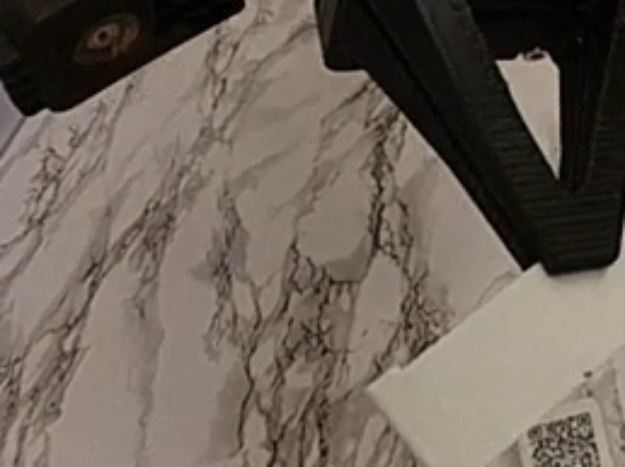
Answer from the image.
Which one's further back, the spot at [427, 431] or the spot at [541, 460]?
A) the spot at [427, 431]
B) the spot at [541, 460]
B
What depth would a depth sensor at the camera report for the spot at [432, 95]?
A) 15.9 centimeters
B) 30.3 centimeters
A
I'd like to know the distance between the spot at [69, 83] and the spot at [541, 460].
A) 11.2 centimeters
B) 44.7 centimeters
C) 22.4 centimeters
C
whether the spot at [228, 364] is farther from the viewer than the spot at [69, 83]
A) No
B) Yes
B
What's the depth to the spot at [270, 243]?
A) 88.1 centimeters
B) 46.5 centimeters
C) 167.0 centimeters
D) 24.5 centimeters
B
